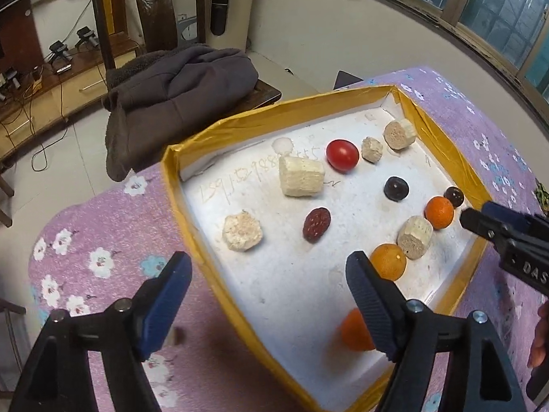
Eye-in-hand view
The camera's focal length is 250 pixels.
Which side of the image centre has room free of the grey coat, left or right? -> right
In a NumPy image array indexed as img[row, col] with row 0 at the top, is the row index of the grey coat smaller than that of the red tomato at (343, 155)? -> yes
After rotating the picture a whole turn, is the red tomato at (343, 155) on the right or left of the grey coat? -> right
